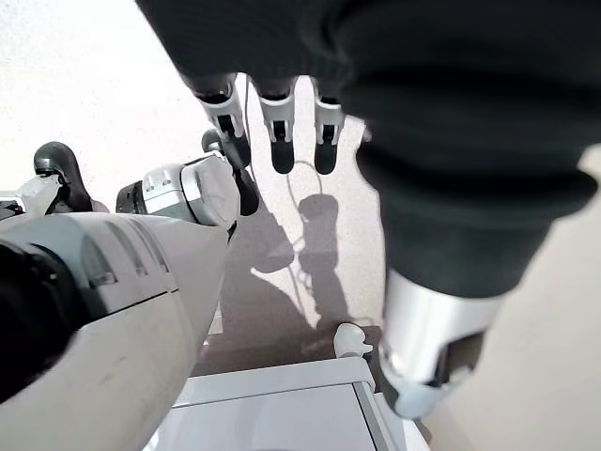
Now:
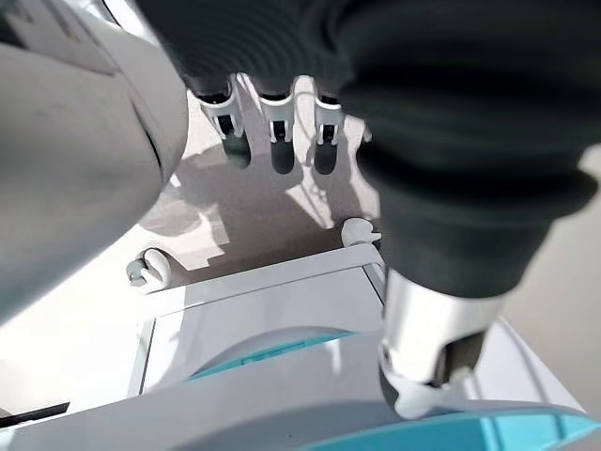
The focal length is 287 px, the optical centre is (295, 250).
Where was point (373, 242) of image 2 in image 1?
[364, 355]
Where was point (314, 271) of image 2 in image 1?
[304, 381]
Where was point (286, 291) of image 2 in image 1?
[274, 403]
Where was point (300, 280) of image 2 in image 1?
[290, 391]
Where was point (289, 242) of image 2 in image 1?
[283, 341]
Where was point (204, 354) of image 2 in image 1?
out of view
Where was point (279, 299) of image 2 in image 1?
[266, 411]
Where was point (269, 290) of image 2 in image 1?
[257, 399]
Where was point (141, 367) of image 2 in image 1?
out of view
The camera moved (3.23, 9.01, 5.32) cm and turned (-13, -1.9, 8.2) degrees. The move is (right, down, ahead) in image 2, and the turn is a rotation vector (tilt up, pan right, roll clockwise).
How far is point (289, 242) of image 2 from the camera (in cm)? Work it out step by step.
In image 1: (283, 341)
Lens distortion: small
Without the rotation = (283, 341) rotated by (13, 1.9, -8.2) degrees = (301, 273)
Parallax in y = 273 − 242 = 31 px
Pixels from centre = 273 − 250 = 23 px
Depth = (focal length × move down − pixels from centre × move ahead) ÷ parallax = (287 × 9.01 − 23 × 5.32) ÷ 31 = (2585.87 − 122.36) ÷ 31 = 2463.51 ÷ 31 = 79.5 cm
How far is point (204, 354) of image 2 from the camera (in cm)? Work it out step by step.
In image 1: out of view, so can't triangulate
Depth by eye ≈ 53.0 cm
